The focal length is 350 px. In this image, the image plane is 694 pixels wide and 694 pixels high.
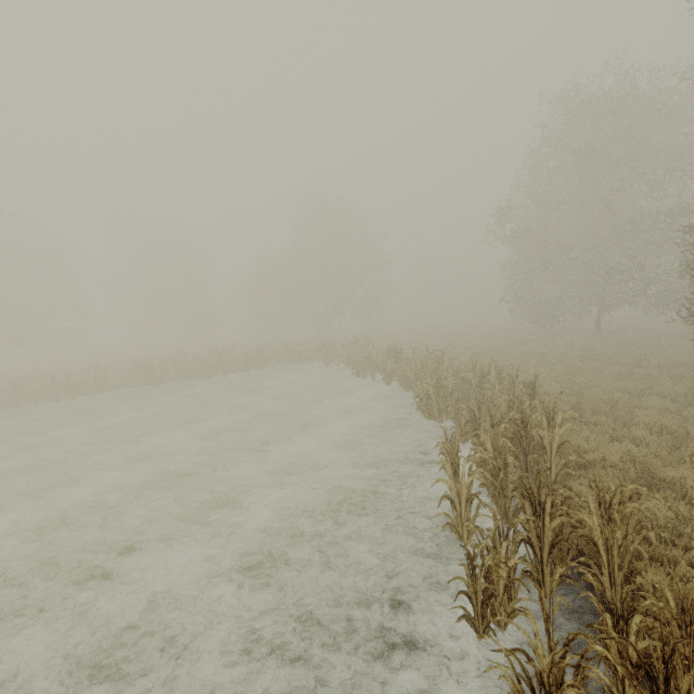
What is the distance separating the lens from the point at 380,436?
464 inches

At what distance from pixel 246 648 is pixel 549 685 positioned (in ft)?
12.9

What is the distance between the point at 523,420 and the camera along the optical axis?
7.37m

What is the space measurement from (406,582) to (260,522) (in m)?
3.57

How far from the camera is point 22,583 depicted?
6355 mm

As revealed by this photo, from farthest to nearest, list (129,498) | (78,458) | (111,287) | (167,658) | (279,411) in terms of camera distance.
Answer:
(111,287) > (279,411) > (78,458) > (129,498) > (167,658)

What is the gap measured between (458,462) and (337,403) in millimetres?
10728

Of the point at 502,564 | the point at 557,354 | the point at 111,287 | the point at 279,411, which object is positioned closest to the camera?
the point at 502,564

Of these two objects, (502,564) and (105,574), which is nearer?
(502,564)

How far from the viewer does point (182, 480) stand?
394 inches

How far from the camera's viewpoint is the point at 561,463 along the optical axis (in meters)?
7.08

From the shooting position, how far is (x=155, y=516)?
8.27m

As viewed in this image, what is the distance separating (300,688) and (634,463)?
8108 millimetres

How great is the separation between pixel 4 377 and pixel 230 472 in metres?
25.7

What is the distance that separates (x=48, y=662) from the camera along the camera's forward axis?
15.8ft

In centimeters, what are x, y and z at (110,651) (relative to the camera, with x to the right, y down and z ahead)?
(-336, 431, 492)

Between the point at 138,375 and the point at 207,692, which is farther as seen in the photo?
the point at 138,375

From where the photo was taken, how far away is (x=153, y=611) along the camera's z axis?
18.2 ft

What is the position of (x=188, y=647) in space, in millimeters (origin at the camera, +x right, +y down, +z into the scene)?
(-2223, 4211, 4855)

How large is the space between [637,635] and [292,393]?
1664 centimetres

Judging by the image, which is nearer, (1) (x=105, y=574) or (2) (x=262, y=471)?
(1) (x=105, y=574)
